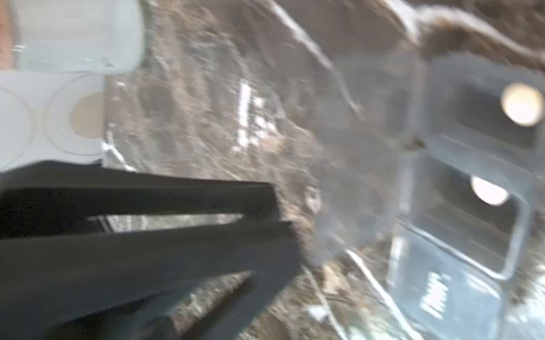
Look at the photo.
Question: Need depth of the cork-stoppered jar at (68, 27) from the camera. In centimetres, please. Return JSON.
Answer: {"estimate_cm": 31.5}

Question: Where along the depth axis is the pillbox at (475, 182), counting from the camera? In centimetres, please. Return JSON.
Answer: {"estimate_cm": 13.1}

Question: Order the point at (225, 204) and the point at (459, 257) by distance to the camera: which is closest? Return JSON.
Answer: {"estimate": "point at (459, 257)"}

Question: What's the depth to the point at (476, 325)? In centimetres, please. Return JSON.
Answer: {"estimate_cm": 13.6}

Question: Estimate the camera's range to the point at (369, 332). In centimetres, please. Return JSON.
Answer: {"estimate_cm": 20.1}

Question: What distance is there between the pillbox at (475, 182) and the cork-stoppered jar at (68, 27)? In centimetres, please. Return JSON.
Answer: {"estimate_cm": 29.3}

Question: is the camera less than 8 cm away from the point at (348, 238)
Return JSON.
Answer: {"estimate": false}

